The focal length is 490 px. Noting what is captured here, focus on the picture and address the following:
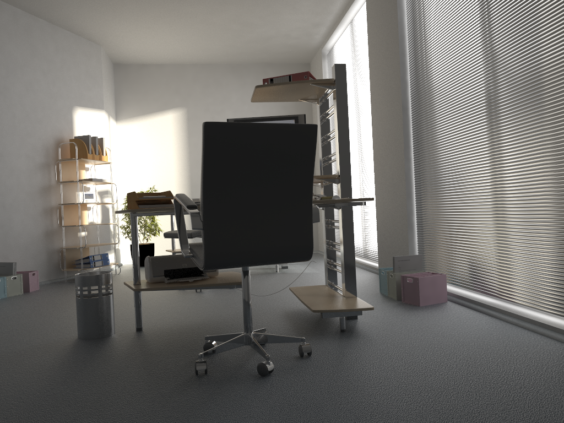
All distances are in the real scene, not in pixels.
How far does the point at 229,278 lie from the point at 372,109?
8.81 ft

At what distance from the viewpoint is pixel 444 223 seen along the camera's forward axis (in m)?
3.64

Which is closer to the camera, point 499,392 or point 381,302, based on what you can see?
point 499,392

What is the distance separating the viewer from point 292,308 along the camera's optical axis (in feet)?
11.2

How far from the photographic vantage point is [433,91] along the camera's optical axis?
3.71 meters

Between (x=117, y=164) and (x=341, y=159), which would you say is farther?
(x=117, y=164)

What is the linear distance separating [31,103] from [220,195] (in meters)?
4.35

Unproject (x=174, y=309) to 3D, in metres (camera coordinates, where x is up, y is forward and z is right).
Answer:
(-0.72, 3.59, -0.79)

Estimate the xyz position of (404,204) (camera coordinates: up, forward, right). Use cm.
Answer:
(6, 420, 105)

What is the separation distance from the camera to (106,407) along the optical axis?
178 cm

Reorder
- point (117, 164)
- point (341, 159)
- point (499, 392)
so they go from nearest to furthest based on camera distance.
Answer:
point (499, 392), point (341, 159), point (117, 164)

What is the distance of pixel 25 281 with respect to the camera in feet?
15.8

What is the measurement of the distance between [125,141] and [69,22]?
1.99m

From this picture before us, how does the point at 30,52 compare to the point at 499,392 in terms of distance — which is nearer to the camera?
the point at 499,392

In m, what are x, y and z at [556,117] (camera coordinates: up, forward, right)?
(0.46, 2.41, 1.36)

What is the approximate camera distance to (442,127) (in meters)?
3.60

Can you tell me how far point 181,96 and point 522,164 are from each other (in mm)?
5736

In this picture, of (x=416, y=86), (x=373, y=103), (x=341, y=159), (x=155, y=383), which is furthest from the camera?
(x=373, y=103)

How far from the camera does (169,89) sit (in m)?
7.41

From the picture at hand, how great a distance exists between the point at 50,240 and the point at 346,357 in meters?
4.42

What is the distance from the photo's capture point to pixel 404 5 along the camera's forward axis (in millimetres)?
4160

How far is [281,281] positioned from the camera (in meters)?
4.72

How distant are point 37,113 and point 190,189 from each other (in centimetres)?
253
